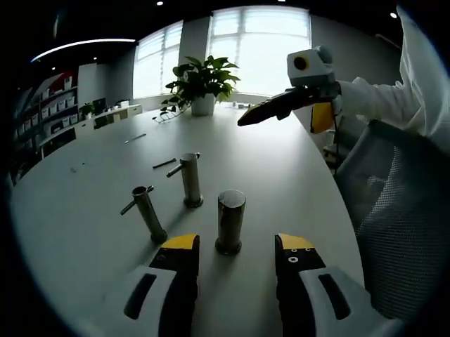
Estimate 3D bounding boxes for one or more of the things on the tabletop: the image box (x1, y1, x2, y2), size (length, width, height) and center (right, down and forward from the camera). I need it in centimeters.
- metal cylinder: [131, 186, 167, 244]; [1.6, 1.2, 6.3]; [-6.8, 4.6, 11.9] cm
- metal cylinder: [215, 190, 246, 255]; [2.2, 1.7, 6.5]; [0.3, 5.0, 11.5] cm

